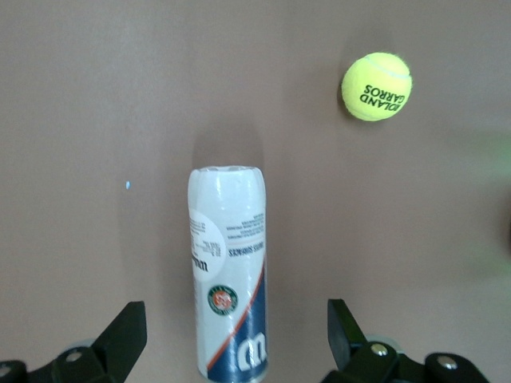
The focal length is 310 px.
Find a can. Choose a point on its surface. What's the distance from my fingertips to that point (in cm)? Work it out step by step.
Where the fingertips would meet: pixel (237, 305), depth ≈ 16.4 cm
Can: pixel (226, 195), depth ≈ 26.9 cm
Ahead = object depth − fingertip depth = 26.9 − 16.4 = 10.5 cm
Right of the fingertips ≈ -1.6 cm
Down from the fingertips ≈ -5.8 cm
Total distance = √(ahead² + right² + down²) = √(10.5² + (-1.6)² + (-5.8)²) = 12.1 cm
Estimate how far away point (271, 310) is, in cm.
37.5
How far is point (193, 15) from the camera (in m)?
0.301
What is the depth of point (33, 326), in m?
0.315
